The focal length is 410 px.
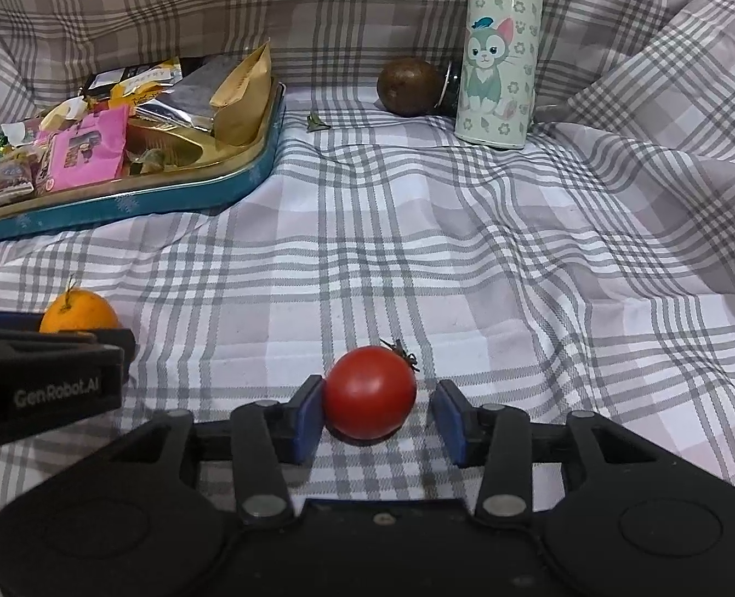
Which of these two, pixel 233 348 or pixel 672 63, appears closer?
pixel 233 348

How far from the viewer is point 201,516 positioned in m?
0.052

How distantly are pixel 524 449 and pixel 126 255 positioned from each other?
9.06 inches

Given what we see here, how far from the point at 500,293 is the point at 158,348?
0.559ft

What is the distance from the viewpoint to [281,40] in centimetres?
33.5

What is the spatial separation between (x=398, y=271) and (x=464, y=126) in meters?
0.176

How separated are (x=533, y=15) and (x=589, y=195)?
0.505 feet

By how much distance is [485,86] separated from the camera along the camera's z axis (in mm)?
285

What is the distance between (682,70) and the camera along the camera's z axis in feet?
0.728

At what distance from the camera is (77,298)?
0.503ft

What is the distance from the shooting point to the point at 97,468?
0.058 meters

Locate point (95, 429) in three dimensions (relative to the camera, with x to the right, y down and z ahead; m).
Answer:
(-0.121, 0.058, 0.145)

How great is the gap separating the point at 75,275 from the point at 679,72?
46.4 cm

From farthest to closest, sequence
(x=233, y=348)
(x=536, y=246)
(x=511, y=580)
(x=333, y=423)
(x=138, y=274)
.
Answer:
(x=536, y=246) > (x=138, y=274) > (x=233, y=348) > (x=333, y=423) > (x=511, y=580)

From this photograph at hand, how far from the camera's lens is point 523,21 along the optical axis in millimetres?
249

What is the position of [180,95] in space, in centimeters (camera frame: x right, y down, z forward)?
(-14.3, -15.1, 25.9)

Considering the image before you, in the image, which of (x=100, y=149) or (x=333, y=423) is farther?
(x=100, y=149)

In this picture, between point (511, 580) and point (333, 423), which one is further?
point (333, 423)

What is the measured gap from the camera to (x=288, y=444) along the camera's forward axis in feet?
0.314

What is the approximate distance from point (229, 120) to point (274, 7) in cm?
17.7

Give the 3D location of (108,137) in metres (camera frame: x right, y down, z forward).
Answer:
(-0.185, -0.112, 0.232)

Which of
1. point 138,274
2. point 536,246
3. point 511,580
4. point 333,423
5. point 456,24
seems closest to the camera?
point 511,580

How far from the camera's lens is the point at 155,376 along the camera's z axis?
0.546 ft
